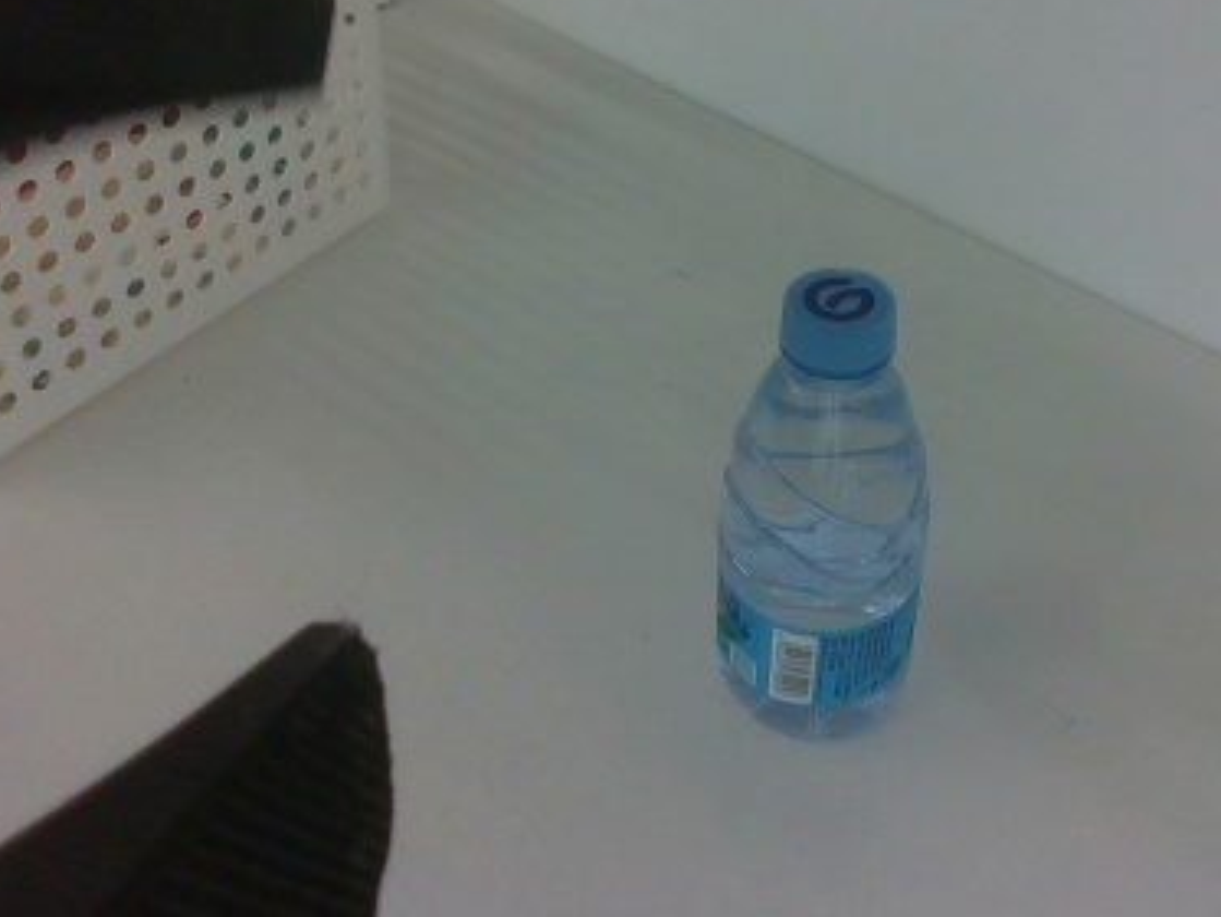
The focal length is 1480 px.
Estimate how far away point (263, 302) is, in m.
0.648
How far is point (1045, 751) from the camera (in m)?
0.484
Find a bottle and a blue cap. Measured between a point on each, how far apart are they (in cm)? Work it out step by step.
Bottle: pixel (826, 496), depth ≈ 41.6 cm
Blue cap: pixel (839, 299), depth ≈ 40.2 cm
Offset in the image plane ≈ 5.5 cm
Depth offset = 41.6 - 40.2 = 1.4 cm
Straight-line distance = √(offset in the image plane² + depth offset²) = √(5.5² + 1.4²) = 5.7 cm
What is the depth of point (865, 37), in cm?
68.2
